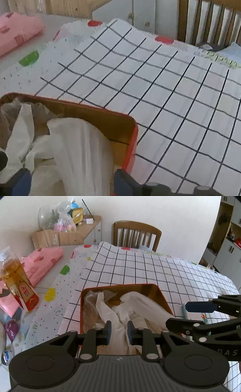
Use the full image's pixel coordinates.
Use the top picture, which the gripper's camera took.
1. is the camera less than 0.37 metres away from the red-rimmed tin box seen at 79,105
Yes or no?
Yes.
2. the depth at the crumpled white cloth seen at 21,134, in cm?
26.7 centimetres.
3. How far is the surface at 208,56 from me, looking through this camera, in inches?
19.0 inches.
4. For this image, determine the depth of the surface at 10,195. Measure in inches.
3.3 inches.
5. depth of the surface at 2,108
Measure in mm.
273 millimetres.
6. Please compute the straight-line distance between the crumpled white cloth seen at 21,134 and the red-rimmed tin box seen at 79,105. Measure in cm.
7.9 centimetres.
